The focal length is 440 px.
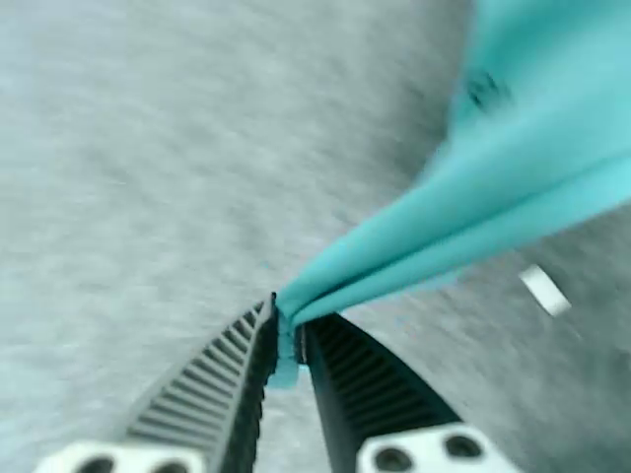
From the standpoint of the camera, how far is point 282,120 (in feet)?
0.867

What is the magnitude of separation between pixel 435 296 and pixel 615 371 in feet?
0.299

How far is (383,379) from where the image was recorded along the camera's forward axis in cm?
9.6

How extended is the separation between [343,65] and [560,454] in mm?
234

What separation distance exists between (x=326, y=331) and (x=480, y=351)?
0.147 m

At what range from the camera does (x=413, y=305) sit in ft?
0.797

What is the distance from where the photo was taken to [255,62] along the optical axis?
0.269 m

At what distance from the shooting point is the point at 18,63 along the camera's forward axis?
0.318 meters

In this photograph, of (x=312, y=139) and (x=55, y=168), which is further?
(x=55, y=168)

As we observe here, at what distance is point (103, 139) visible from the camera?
0.298 metres

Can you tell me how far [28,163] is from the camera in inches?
12.43

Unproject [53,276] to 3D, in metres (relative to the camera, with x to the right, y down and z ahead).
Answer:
(-0.179, 0.027, 0.309)

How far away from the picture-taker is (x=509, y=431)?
0.229 m

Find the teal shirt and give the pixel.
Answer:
[513, 187]

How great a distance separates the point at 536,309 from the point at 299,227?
0.134m

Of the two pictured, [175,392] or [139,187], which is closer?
[175,392]

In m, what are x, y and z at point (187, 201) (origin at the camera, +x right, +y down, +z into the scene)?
(-0.079, -0.023, 0.281)

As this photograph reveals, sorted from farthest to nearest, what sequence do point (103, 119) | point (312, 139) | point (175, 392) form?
point (103, 119) > point (312, 139) > point (175, 392)
